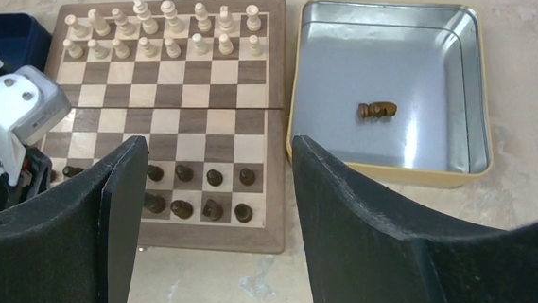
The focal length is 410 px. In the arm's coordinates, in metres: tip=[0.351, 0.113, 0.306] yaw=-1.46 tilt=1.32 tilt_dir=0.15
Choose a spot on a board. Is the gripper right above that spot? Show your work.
Board: pixel (181, 101)
Where the gripper would land: (266, 231)
Offset right in the image ~ -0.087 m
Offset up in the image ~ 0.139 m
Image right, in the arm's axes = (cos(yaw), sin(yaw)) = (cos(-1.46), sin(-1.46)) = (0.111, -0.994)
Image up, in the arm's axes = (-sin(yaw), cos(yaw)) = (0.994, 0.111)
Move = offset right * image right + offset up * image up = -0.087 * (0.111, -0.994) + 0.139 * (0.994, 0.111) = (0.129, 0.102) m
Target = tip + move = (0.351, 0.113) + (0.129, 0.102) = (0.480, 0.215) m
Distance to move = sqrt(0.129**2 + 0.102**2) = 0.164 m
Lined up (within 0.02 m)? 0.164 >= 0.02, so no
